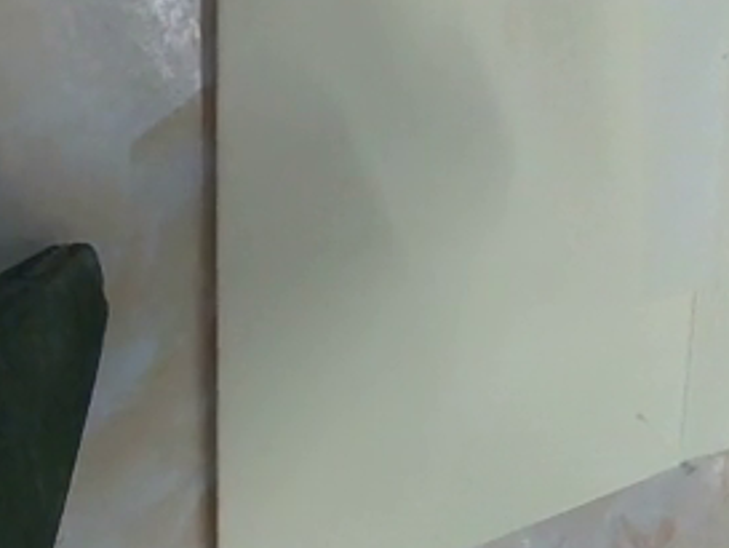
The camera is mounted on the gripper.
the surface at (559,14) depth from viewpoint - 7.6 in.
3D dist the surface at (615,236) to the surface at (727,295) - 1.6 in.
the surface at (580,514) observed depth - 9.1 in.
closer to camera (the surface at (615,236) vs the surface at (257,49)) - The surface at (257,49).
